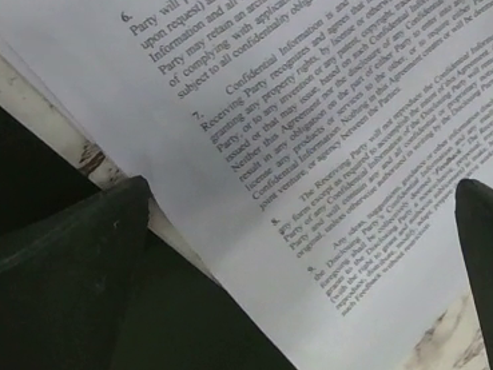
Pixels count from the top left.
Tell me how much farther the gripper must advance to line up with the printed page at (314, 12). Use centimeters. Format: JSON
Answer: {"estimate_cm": 5}
